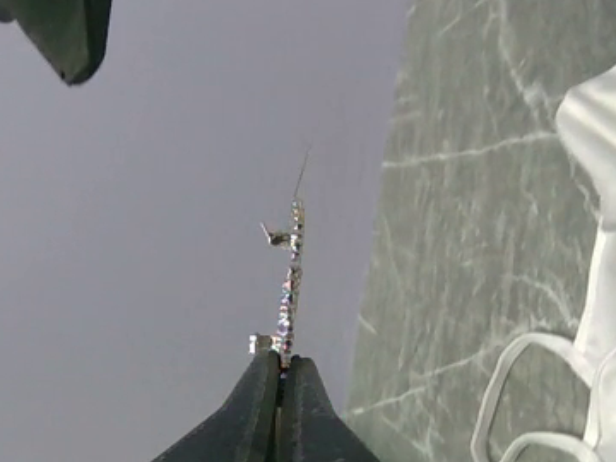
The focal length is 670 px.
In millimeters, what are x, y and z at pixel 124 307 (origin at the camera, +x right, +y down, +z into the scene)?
(-162, 67, 588)

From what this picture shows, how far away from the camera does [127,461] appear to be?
0.56 meters

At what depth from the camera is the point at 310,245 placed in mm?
641

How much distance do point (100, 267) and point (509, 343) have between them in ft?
1.24

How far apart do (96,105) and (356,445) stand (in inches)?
22.78

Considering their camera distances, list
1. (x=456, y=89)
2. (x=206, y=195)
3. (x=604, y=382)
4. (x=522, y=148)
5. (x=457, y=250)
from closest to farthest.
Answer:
(x=604, y=382) → (x=522, y=148) → (x=457, y=250) → (x=456, y=89) → (x=206, y=195)

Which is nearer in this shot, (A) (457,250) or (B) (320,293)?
(A) (457,250)

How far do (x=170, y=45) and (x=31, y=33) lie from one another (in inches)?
18.81

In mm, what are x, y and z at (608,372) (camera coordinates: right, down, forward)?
(114, 53, 248)

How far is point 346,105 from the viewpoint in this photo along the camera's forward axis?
676 mm

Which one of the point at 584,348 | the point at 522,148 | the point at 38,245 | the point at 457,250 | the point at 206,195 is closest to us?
the point at 584,348

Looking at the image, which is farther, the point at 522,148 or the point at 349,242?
the point at 349,242

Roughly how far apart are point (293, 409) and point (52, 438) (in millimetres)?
515

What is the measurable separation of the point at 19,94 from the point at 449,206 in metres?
0.39

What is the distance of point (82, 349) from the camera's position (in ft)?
1.88

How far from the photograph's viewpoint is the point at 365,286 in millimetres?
624

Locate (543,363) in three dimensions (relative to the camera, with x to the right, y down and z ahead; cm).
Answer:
(11.2, 6.3, 31.2)

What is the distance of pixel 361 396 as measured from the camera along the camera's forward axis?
0.56 m

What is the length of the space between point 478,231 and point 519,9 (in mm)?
146

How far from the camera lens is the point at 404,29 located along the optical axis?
27.53 inches

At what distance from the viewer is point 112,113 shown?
24.34 inches

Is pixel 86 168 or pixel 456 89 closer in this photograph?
pixel 456 89

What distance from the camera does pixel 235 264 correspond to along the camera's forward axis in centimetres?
62.0
